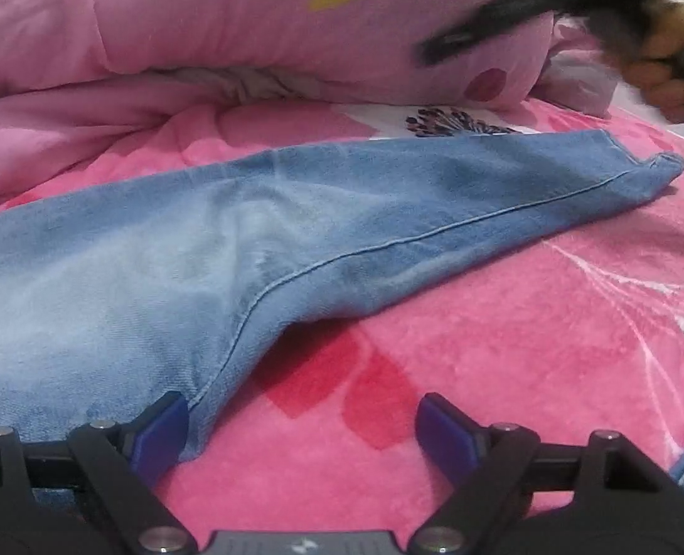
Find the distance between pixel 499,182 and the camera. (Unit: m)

0.293 metres

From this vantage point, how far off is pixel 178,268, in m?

0.197 metres

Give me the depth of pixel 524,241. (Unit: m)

0.242 metres

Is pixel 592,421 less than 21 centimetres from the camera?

Yep

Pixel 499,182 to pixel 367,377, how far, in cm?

18.7 centimetres

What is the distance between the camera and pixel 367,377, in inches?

6.5 inches

